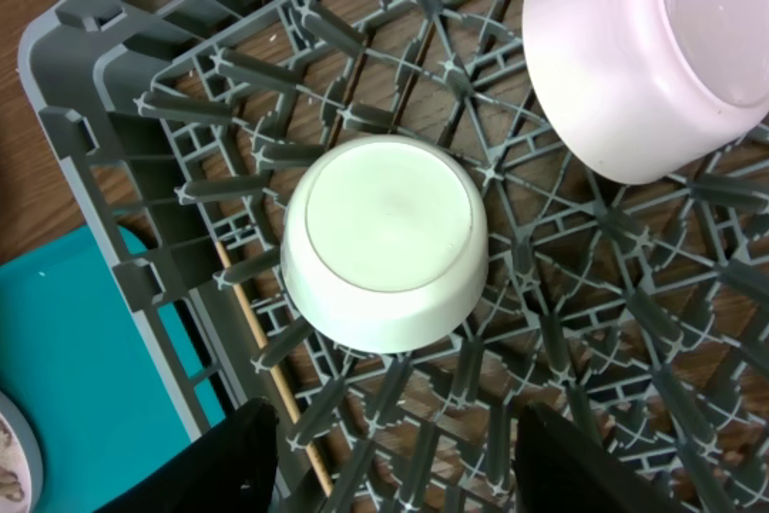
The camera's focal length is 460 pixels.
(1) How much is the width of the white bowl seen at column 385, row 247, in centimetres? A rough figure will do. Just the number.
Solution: 10
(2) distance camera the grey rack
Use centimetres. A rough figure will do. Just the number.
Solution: 26
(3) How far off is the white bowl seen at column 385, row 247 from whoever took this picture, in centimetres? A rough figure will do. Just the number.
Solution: 22
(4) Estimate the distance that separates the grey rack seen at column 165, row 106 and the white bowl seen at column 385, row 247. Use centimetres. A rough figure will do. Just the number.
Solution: 16
